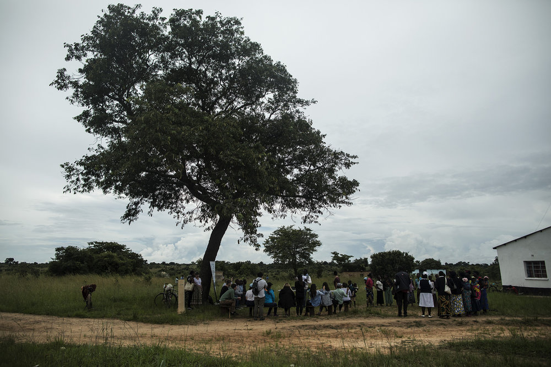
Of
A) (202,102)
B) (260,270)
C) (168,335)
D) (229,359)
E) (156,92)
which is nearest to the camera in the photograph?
(229,359)

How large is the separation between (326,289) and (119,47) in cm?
1506

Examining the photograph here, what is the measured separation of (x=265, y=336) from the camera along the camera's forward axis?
9.76 meters

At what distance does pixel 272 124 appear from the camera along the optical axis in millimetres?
17547

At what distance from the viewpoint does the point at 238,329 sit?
1088 centimetres

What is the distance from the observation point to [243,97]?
60.8 ft

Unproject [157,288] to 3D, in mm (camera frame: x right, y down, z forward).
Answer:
(-6674, 5942, 19328)

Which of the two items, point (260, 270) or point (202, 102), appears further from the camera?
point (260, 270)

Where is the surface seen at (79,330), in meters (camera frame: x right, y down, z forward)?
(-5.78, 4.33, 10.08)

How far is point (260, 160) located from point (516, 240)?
22.4 meters

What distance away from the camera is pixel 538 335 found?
9.17 metres

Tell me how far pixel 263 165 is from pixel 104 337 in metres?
8.71

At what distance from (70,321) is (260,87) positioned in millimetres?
13295

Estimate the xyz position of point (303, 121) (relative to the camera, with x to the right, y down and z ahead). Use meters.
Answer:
(1.49, -3.31, 18.34)

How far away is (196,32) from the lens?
16.7 metres

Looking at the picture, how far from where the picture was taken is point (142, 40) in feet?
55.3

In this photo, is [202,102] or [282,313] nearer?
[282,313]

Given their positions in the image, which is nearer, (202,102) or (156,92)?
(156,92)

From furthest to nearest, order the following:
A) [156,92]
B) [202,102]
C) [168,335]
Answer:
[202,102] → [156,92] → [168,335]

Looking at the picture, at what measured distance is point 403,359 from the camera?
670cm

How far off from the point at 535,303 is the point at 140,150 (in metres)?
19.8

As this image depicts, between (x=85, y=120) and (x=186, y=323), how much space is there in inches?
469

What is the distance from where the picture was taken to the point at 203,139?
14.1 metres
